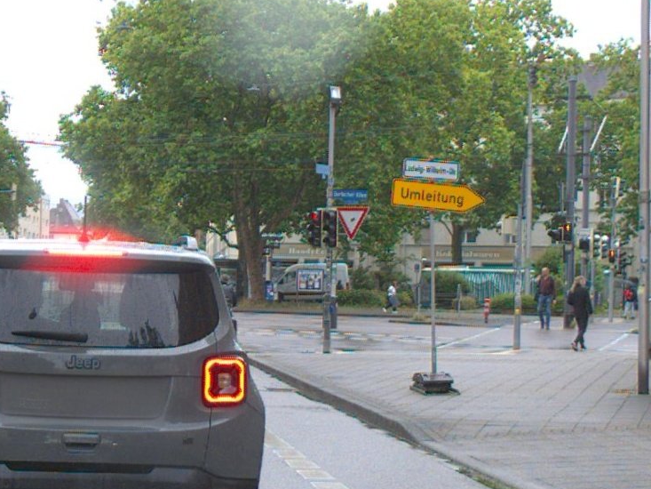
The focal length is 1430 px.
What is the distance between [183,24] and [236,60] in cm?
363

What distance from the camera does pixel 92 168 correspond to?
255 feet

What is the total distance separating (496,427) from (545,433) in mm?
627

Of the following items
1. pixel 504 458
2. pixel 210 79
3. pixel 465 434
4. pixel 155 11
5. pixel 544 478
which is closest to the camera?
pixel 544 478

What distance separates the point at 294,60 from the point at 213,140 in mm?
6068

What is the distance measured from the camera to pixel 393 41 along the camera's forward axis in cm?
7599

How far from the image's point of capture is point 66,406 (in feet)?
20.7

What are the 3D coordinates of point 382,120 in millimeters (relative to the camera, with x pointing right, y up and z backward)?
(2807, 5948, -73561)

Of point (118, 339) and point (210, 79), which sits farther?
point (210, 79)

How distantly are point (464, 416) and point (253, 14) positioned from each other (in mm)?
60028

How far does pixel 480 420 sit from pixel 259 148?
193 feet

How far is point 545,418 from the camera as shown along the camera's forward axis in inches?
616

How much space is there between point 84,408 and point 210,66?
67.7 metres

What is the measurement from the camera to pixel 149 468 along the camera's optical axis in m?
6.36

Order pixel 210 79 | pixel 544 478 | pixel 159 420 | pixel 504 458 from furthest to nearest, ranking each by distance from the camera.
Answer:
pixel 210 79, pixel 504 458, pixel 544 478, pixel 159 420

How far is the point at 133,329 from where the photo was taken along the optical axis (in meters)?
7.80

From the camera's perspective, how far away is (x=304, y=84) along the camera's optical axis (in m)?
72.3

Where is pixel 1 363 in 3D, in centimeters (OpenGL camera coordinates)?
(-143, -50, -621)

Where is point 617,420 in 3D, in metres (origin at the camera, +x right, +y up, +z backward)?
(3.02, -1.75, -15.43)

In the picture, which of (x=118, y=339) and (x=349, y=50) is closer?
(x=118, y=339)

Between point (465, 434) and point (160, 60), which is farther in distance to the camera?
point (160, 60)

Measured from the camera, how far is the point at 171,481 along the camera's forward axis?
249 inches

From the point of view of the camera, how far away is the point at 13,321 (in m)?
6.42
